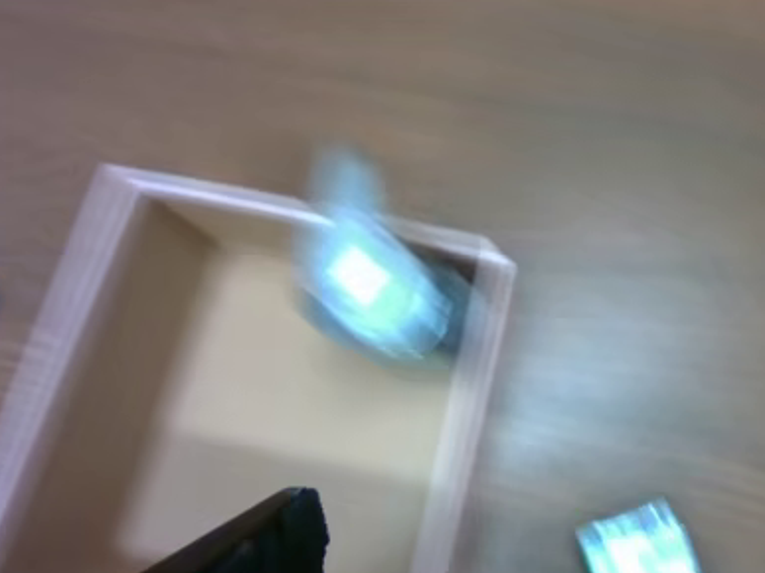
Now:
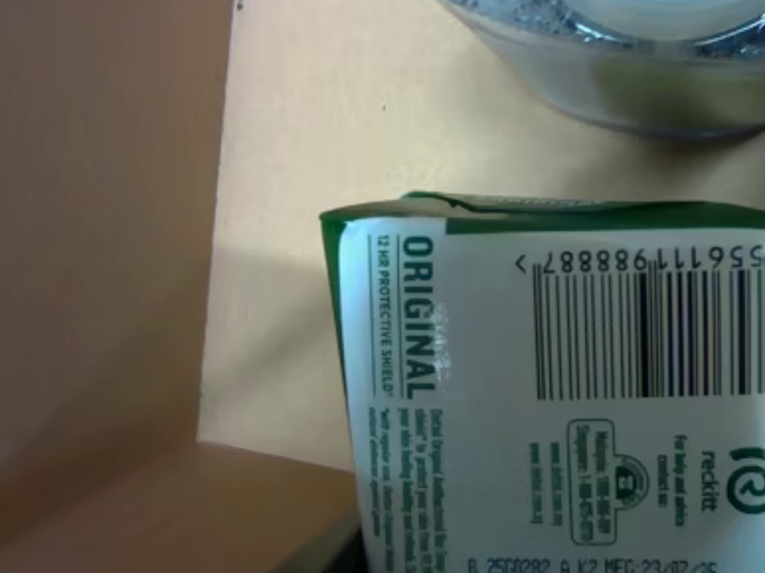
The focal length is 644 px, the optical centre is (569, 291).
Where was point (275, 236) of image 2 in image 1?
[208, 425]
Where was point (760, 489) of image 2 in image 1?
moved
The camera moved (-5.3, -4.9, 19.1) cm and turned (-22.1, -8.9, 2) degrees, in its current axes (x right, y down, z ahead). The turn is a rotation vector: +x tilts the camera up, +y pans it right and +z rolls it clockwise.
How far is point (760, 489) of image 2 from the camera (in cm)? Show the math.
Match in image 1: it moved, so can't triangulate
Depth by eye ≈ 6.9 cm
